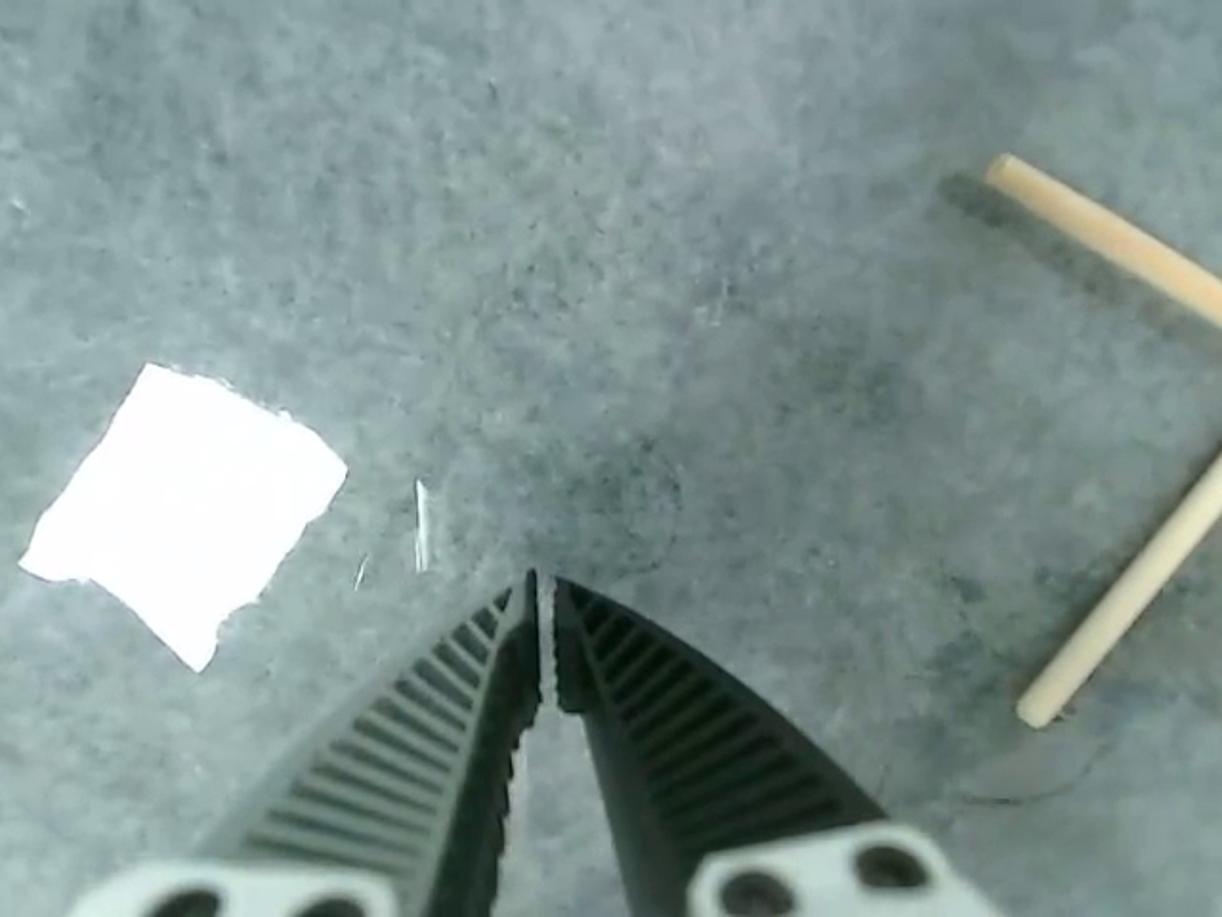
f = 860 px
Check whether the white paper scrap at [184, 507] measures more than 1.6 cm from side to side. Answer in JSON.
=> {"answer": true}
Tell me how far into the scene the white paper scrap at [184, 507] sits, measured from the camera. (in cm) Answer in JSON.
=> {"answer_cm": 13.5}
